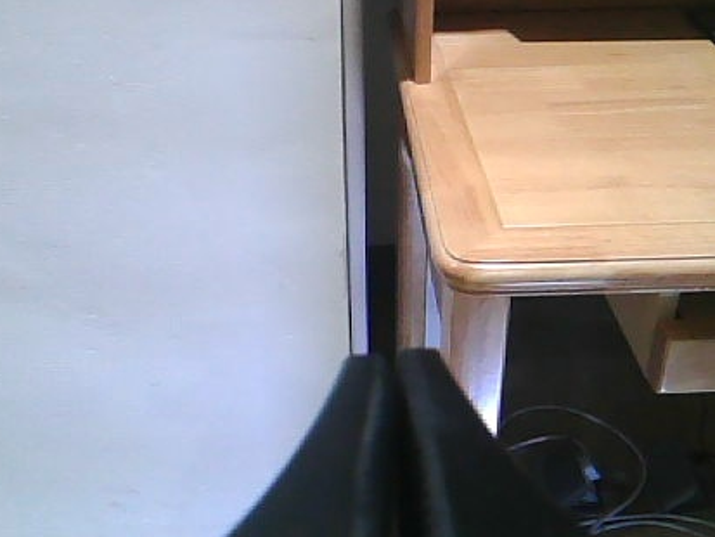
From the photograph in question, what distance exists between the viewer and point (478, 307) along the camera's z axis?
548mm

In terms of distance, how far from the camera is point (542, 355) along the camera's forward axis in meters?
1.591

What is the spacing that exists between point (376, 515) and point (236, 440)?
0.914 m

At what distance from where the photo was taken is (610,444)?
1410mm

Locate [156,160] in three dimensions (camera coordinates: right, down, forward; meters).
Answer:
(-0.183, -0.099, 0.787)

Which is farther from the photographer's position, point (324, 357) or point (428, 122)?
point (324, 357)

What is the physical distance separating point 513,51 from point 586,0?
0.569 ft

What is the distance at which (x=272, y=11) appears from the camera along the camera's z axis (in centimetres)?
71.4

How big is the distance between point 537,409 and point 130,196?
0.900 m

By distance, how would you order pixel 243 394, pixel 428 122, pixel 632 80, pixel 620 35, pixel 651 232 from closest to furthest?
1. pixel 651 232
2. pixel 428 122
3. pixel 632 80
4. pixel 620 35
5. pixel 243 394

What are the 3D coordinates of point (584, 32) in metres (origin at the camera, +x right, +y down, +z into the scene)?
(0.236, -0.246, 0.871)

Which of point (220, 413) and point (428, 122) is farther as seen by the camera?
point (220, 413)

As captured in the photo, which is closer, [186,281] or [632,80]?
[632,80]

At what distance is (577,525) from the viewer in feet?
0.258

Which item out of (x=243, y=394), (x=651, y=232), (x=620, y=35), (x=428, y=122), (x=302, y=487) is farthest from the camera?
(x=243, y=394)

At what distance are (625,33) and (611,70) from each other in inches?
4.51

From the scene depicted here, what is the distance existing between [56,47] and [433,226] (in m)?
0.385

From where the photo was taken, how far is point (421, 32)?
2.420 ft

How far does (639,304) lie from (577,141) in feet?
0.466

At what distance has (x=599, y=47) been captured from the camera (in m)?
0.828

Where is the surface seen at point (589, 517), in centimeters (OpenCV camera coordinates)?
(34.2, 36.4, 129.4)

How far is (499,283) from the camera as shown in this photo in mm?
511

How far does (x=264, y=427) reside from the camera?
0.962 m
